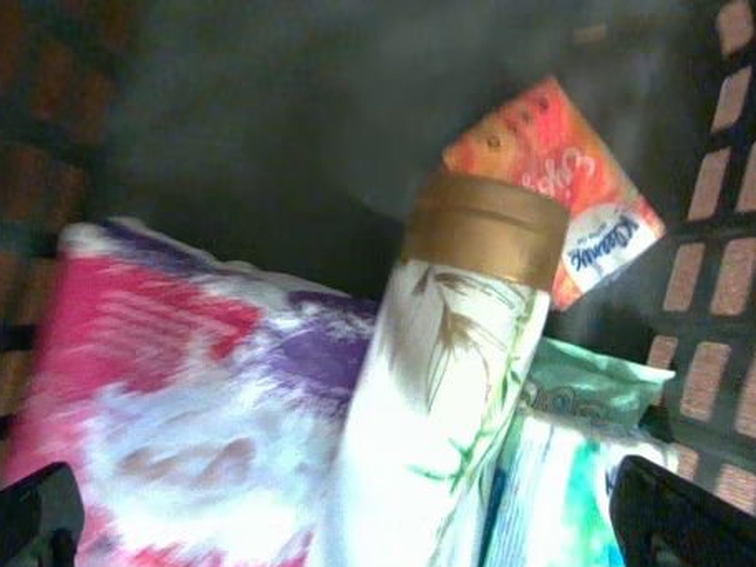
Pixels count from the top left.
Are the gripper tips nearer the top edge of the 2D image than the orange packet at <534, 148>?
No.
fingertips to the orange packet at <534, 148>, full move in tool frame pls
68 mm to the right, 35 mm up, 130 mm forward.
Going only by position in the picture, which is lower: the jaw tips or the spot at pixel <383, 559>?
The spot at pixel <383, 559>.
